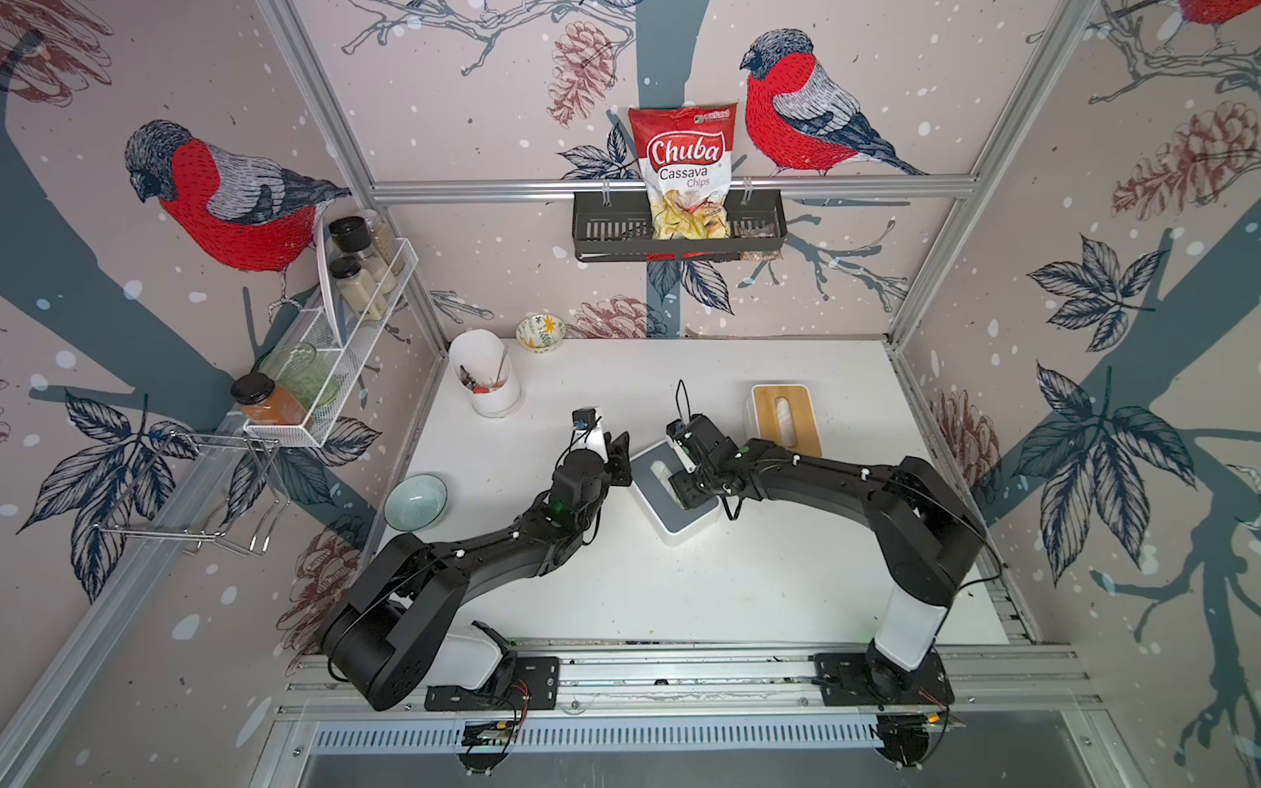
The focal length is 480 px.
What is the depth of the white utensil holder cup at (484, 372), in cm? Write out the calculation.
Endpoints: (471, 328), (498, 417)
Actual size: about 20.2 cm
Apparent size = sqrt((498 - 471)^2 + (417 - 328)^2) = 93 px
Distance from the camera = focal length * actual size / apparent size = 480 * 20.2 / 93 = 104.3 cm
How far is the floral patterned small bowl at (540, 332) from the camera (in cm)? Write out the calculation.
Endpoints: (515, 332), (565, 332)
Actual size: about 12.5 cm
Apparent size = 565 - 515 = 50 px
Distance from the camera = focal length * actual size / apparent size = 480 * 12.5 / 50 = 120.0 cm
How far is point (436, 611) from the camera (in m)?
0.434
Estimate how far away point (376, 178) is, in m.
0.928
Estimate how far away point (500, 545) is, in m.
0.559
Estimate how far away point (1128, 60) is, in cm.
66.5
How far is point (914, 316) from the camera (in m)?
1.195
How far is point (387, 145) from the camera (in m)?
0.894
